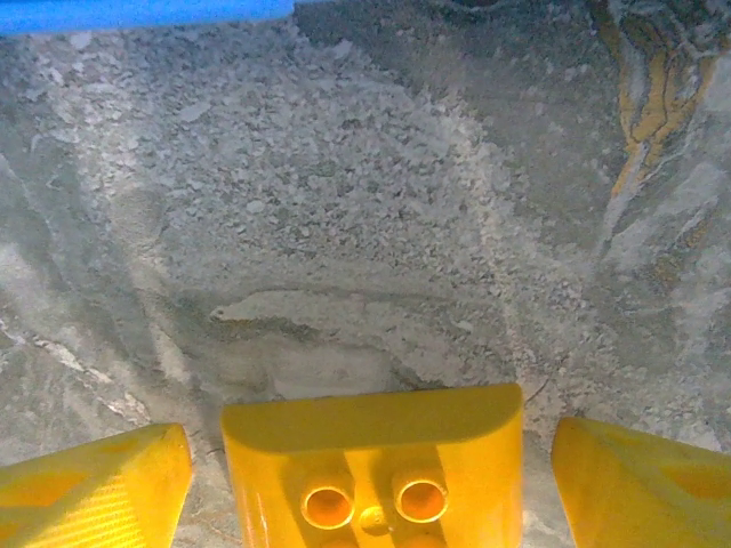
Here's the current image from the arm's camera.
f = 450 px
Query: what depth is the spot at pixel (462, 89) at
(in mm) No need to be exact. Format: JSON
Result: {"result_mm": 81}
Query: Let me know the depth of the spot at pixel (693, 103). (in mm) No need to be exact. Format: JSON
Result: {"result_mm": 82}
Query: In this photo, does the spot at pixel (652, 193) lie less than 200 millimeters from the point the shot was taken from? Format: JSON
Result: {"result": true}
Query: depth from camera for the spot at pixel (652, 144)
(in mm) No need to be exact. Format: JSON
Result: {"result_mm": 84}
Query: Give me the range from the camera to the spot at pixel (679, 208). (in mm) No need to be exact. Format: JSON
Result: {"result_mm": 87}
